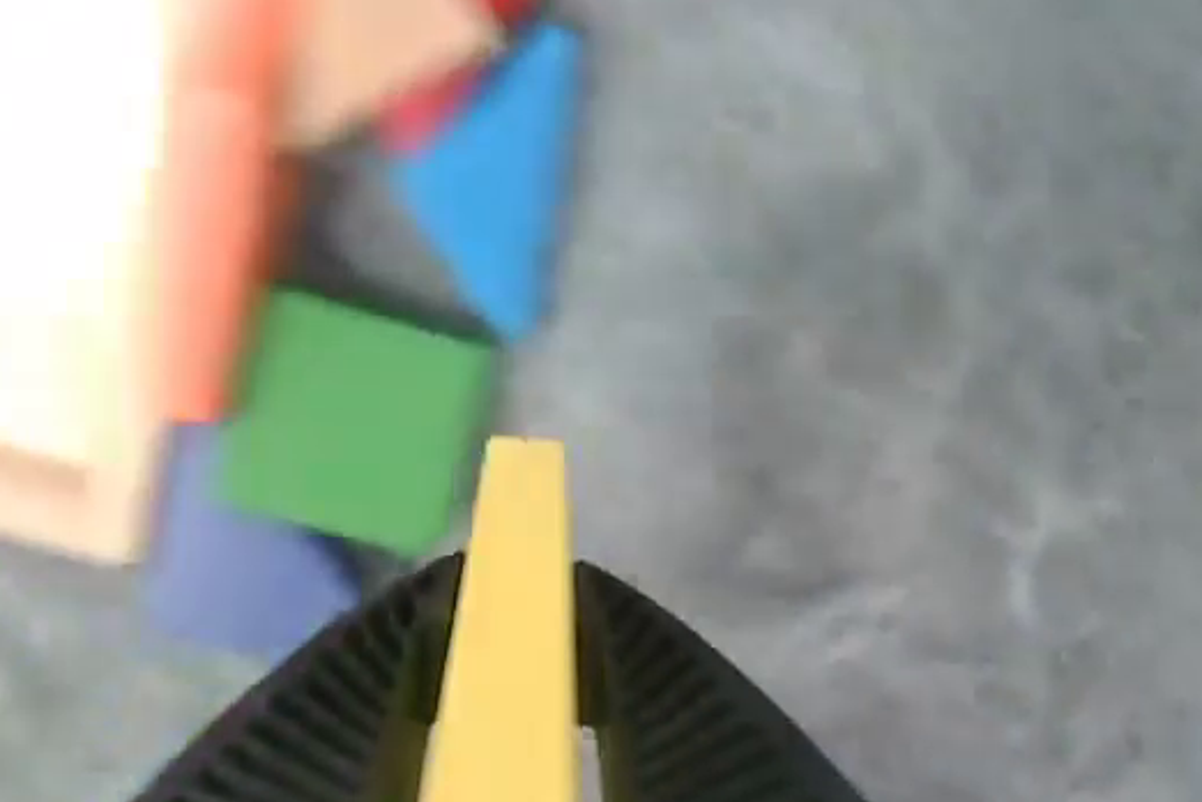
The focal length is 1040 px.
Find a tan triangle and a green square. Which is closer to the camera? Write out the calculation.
Tan triangle: pixel (392, 17), depth ≈ 14.7 cm
Green square: pixel (351, 432), depth ≈ 16.9 cm
Comparison: 14.7 < 16.9
Closer to the camera: tan triangle
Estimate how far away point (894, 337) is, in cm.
17.5
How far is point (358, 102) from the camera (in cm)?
15.1
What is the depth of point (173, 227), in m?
0.153
